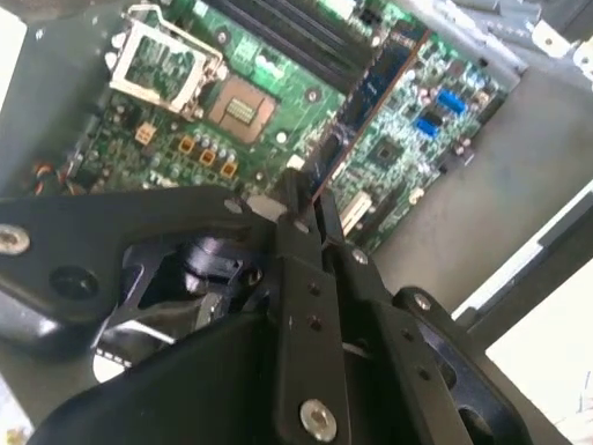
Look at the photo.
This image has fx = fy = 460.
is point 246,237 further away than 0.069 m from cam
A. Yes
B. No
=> A.
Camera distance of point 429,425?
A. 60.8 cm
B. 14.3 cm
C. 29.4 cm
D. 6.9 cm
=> D.
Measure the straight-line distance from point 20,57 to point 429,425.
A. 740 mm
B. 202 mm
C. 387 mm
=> B.
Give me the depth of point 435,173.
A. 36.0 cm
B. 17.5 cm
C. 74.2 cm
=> A.
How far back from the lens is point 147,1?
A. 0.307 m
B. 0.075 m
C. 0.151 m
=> A.
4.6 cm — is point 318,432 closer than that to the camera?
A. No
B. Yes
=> A.
